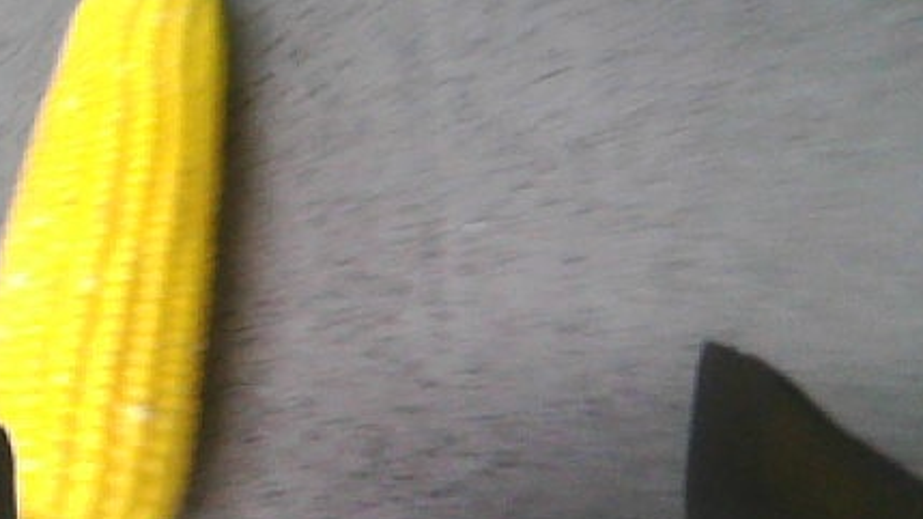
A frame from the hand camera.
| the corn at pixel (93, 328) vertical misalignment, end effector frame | Down by 4.1 centimetres. |
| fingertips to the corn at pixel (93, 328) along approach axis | 10.8 centimetres. |
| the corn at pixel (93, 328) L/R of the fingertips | Left. |
